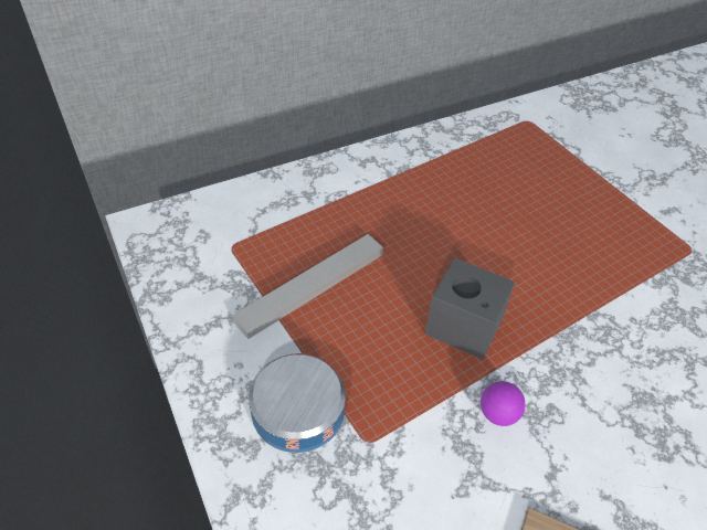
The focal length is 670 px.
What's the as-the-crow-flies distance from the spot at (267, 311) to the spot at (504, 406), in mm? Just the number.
246
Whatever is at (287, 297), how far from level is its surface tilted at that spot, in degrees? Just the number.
1
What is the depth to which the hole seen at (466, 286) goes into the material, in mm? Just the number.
14
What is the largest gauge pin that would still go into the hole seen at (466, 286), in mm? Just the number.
28
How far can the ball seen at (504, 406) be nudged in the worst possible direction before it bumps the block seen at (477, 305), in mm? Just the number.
39
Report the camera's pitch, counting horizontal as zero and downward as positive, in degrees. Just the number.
50
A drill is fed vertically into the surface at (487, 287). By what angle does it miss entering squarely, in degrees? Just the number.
1
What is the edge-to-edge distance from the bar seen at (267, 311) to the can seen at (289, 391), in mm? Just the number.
52
